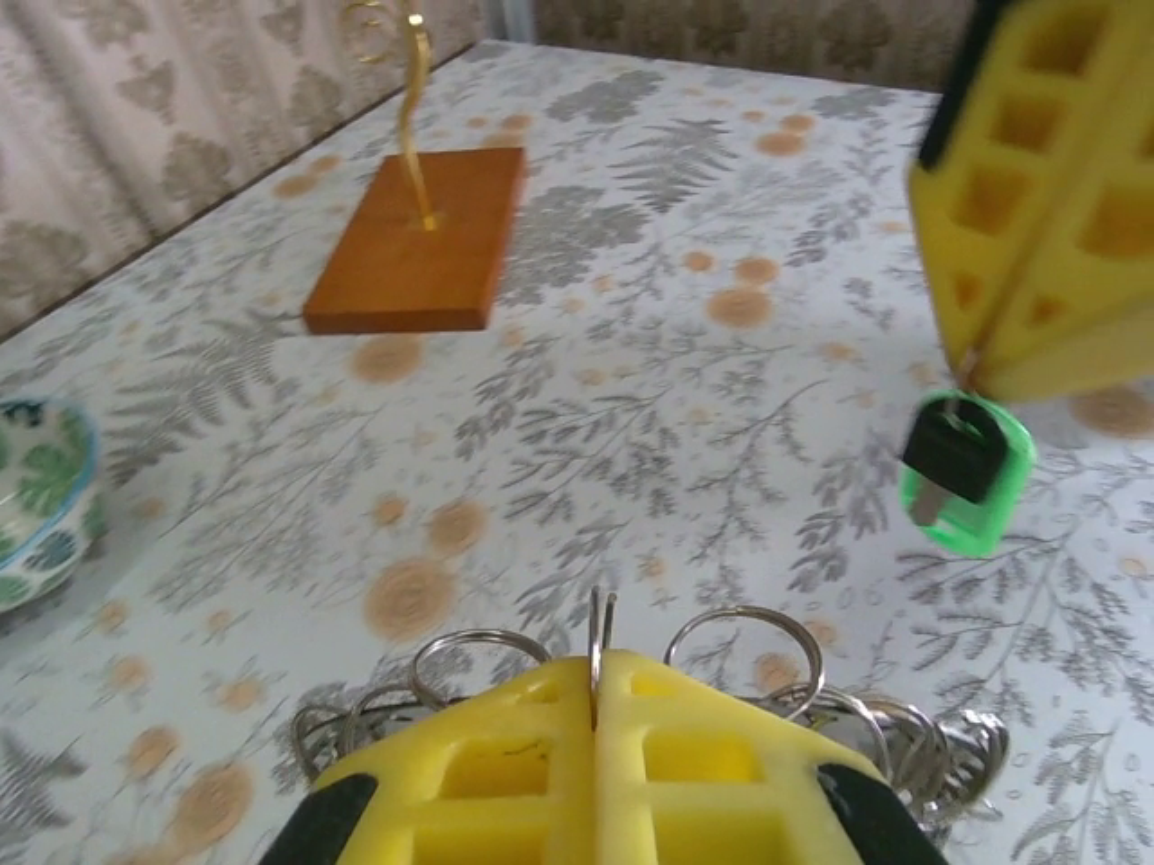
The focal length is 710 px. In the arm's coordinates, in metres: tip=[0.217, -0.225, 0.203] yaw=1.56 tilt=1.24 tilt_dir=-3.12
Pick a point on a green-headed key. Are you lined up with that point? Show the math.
Green-headed key: at (965, 473)
Going straight down, the gripper lands: below the picture
Offset right in the picture ≈ 0.066 m
Offset up in the picture ≈ 0.040 m
Picture right, in the arm's axes = (cos(yaw), sin(yaw)) = (cos(1.56), sin(1.56)) = (0.011, 1.000)
Picture up, in the arm's axes = (-sin(yaw), cos(yaw)) = (-1.000, 0.011)
Move = offset right × picture right + offset up × picture up = 0.066 × (0.011, 1.000) + 0.040 × (-1.000, 0.011) = (-0.039, 0.066) m
New position = tip + move = (0.217, -0.225) + (-0.039, 0.066) = (0.178, -0.159) m
Length of the move = √((-0.039)² + 0.066²) = 0.077 m
Lined up (within 0.02 m)? 0.077 ≥ 0.02, so no
